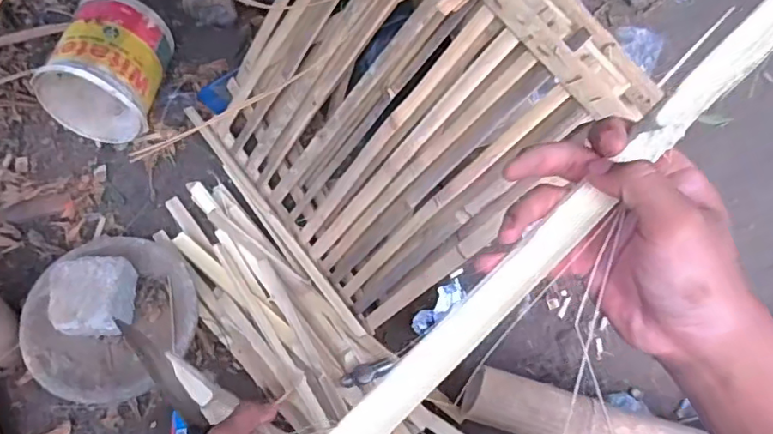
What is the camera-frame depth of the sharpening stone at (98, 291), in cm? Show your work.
Edges: (48, 296), (136, 296)
Physical size across the view ≈ 12.8 cm
Apparent size = 136 − 48 = 88 px
Focal length ≈ 560 px
Distance from the camera = focal length × physical size / apparent size = 560 × 12.8 / 88 = 81.5 cm
